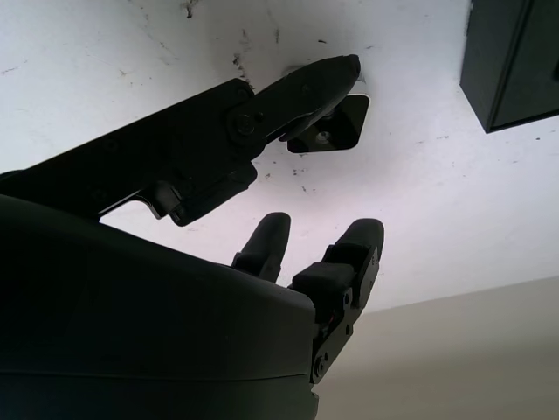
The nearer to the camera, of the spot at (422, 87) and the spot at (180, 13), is the spot at (180, 13).
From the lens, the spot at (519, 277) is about 616mm away.
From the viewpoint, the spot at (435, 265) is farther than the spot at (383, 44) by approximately 321mm.
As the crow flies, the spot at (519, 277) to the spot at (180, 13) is 694mm.
